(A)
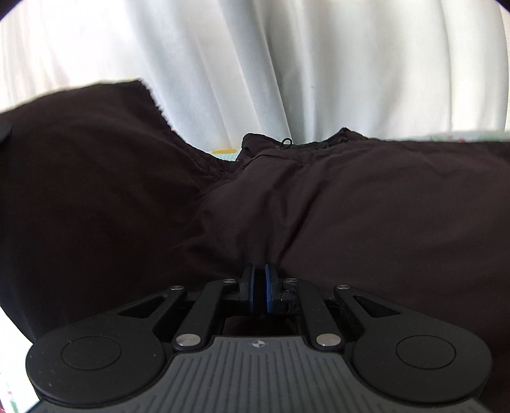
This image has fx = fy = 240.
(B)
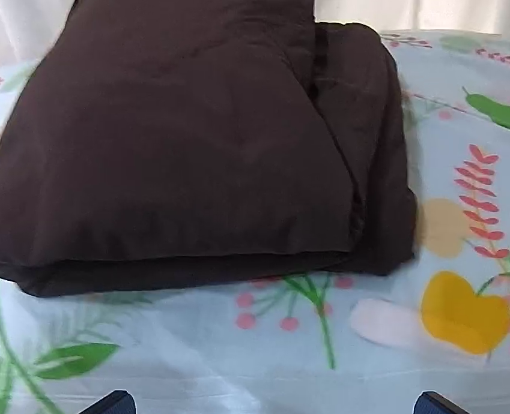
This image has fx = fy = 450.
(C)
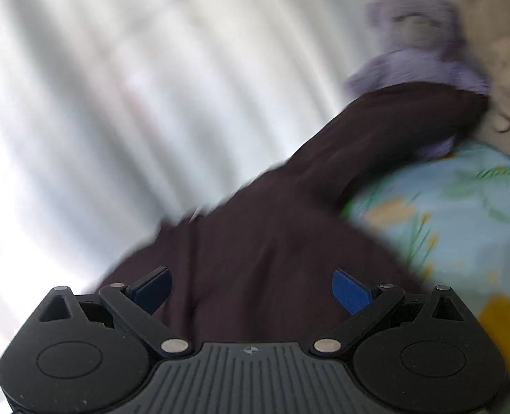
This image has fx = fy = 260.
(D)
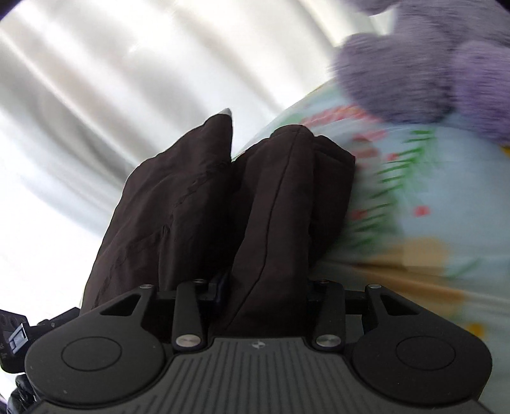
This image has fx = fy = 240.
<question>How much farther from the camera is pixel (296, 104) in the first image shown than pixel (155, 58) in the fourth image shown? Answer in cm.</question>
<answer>10.9 cm</answer>
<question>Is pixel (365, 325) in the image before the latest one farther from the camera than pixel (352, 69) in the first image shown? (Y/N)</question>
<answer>N</answer>
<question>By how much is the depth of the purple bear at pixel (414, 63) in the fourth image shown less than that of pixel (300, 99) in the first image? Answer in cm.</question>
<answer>32.5 cm</answer>
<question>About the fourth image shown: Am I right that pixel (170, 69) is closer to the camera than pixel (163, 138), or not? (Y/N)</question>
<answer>Y</answer>
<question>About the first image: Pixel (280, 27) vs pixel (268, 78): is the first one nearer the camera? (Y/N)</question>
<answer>Y</answer>
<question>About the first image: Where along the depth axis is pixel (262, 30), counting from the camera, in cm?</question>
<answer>35.9 cm</answer>
